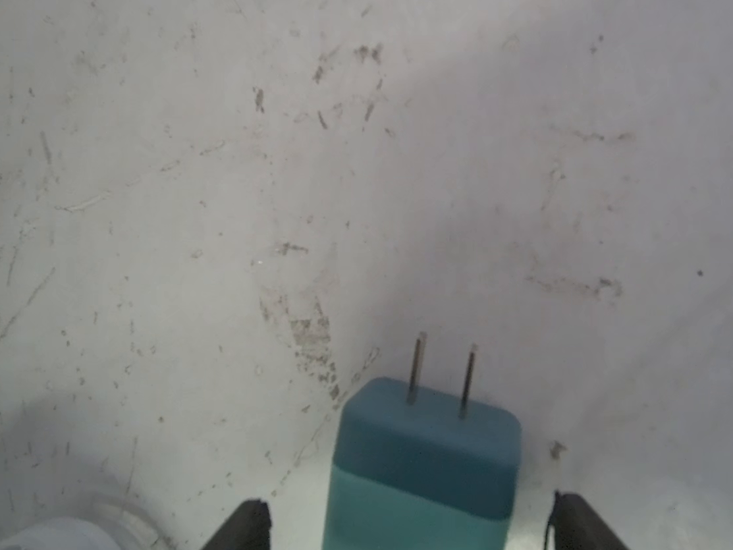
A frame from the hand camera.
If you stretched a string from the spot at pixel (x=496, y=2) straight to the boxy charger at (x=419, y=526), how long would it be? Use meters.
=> 0.121 m
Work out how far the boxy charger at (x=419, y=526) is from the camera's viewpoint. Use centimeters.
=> 9.6 cm
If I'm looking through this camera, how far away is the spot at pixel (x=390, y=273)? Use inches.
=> 4.9 in
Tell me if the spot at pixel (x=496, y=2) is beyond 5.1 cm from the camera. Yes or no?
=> Yes
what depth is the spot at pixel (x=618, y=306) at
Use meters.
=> 0.104 m
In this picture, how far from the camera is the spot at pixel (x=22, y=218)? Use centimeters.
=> 16.9 cm
